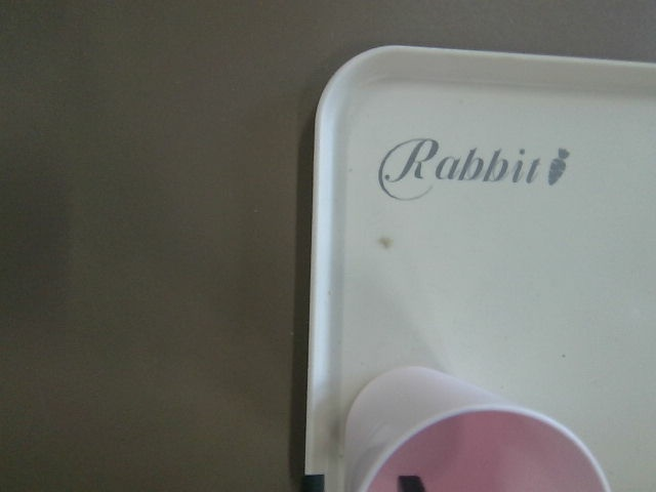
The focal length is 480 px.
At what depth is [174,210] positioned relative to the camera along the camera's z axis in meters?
0.220

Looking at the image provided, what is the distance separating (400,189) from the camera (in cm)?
22.6

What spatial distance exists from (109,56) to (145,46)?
17 mm

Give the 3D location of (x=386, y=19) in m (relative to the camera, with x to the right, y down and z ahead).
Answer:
(0.028, -0.111, 0.230)

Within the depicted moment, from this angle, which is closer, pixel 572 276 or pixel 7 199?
pixel 7 199

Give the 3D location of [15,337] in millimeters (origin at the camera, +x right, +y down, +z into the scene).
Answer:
(-140, 40, 213)

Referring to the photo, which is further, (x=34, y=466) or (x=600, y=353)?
(x=600, y=353)

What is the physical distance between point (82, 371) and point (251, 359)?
76 mm

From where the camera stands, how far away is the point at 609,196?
23.7cm

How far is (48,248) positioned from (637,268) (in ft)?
0.924

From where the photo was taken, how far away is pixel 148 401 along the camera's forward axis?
0.218 metres

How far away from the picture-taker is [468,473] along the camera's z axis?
0.214 metres

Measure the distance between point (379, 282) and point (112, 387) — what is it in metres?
0.132

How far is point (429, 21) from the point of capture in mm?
232

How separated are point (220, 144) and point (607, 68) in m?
0.193

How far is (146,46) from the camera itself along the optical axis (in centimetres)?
22.0

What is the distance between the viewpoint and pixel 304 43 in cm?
22.7

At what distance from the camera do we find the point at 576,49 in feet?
0.781

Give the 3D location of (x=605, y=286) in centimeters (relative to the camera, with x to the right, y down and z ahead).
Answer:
(13.7, 1.9, 23.5)
